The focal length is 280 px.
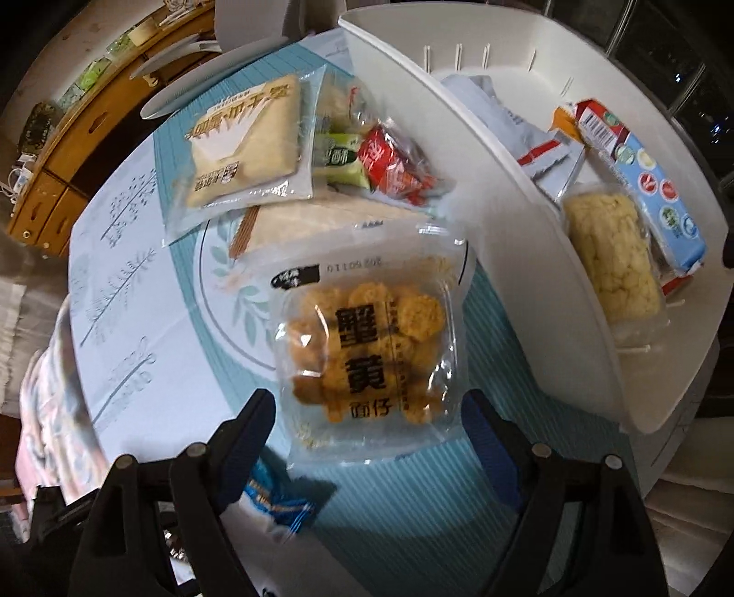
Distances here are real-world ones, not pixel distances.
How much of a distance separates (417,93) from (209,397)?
0.23 metres

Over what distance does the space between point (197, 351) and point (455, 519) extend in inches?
8.35

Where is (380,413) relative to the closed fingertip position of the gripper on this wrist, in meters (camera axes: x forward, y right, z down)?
(-0.003, 0.004, 0.009)

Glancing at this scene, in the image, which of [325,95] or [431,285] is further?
[325,95]

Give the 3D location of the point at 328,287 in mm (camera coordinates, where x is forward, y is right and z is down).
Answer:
(120, -17, -12)

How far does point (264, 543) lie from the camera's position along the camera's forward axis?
0.15m

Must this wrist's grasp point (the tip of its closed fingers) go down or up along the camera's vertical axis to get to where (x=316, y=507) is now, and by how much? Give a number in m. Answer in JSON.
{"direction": "down", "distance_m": 0.088}

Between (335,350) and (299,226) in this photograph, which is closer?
(335,350)

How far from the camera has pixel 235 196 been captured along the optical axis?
0.16m

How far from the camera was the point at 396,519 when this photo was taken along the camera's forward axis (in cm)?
14.5

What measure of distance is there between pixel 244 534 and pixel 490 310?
9.41 inches

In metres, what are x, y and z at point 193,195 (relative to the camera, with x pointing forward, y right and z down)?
(0.158, -0.125, -0.086)

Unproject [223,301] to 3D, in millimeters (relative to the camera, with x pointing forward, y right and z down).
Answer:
(179, -102, -10)

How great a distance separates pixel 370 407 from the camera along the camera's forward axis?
0.12 meters

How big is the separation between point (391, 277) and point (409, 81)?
0.351 ft

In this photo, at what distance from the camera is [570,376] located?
0.10 metres

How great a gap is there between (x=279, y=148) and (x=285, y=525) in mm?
235

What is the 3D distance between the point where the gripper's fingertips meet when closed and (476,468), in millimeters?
90

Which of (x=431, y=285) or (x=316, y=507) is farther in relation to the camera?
(x=316, y=507)

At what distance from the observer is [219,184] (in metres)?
0.15

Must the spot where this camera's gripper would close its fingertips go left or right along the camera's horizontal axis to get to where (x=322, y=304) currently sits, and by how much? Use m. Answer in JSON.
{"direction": "left", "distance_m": 0.021}

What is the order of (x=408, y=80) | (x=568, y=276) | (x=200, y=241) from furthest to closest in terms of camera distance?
(x=200, y=241) > (x=408, y=80) > (x=568, y=276)

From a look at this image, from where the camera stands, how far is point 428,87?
97mm

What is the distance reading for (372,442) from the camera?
0.13 m

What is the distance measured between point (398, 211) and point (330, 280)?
7.4 centimetres

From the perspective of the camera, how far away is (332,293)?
0.393 ft

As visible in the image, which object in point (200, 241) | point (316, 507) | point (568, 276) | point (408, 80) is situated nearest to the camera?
point (568, 276)
